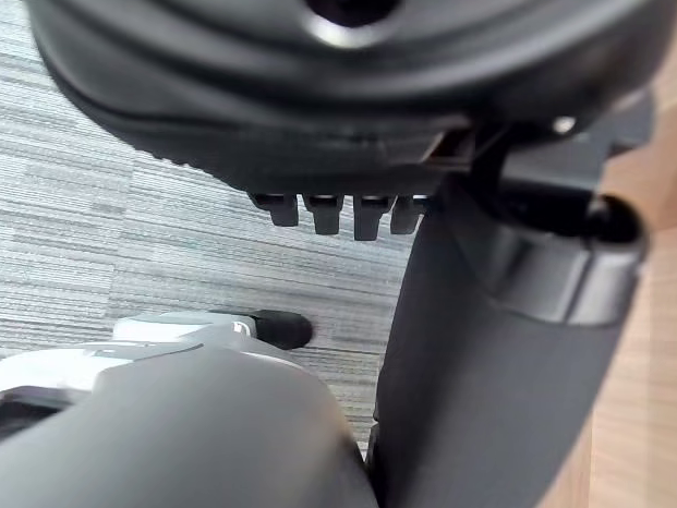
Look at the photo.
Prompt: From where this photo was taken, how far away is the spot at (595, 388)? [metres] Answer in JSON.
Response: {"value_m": 0.050}

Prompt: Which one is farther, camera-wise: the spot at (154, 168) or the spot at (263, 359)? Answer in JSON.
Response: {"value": "spot at (154, 168)"}

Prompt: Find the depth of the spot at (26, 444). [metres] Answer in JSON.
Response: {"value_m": 0.050}

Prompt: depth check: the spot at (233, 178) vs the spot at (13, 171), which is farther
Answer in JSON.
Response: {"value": "spot at (13, 171)"}

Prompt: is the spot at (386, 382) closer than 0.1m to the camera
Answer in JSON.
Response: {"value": true}

